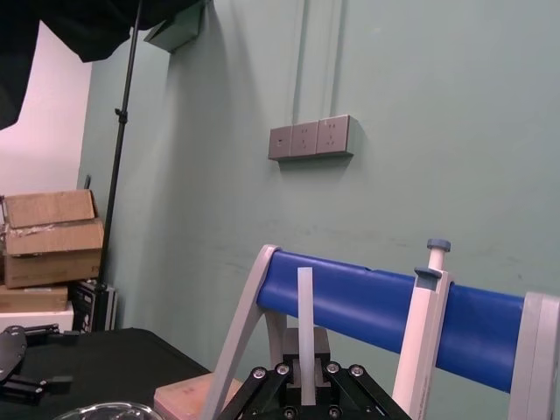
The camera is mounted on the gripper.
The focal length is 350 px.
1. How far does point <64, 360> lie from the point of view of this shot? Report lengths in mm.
637 millimeters
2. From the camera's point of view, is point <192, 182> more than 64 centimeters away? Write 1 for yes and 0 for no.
1
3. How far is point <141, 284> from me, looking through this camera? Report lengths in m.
1.569 meters
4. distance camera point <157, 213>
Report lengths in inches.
59.8 inches
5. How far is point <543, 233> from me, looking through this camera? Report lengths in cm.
56.2 centimeters
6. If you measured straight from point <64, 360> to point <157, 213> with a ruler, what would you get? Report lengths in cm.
93.6 centimeters
